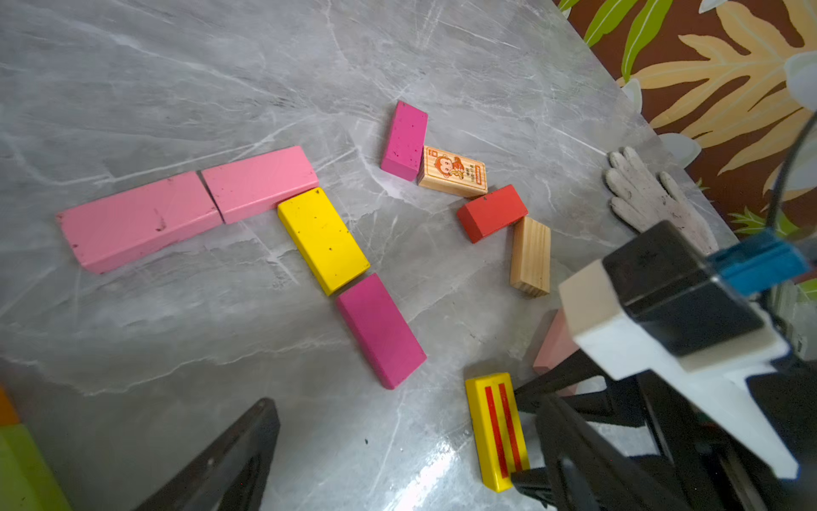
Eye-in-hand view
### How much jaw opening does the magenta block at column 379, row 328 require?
That'd be about 3.0 centimetres.

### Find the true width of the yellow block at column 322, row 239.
It measures about 3.2 centimetres.

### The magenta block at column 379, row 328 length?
It's about 6.0 centimetres long.

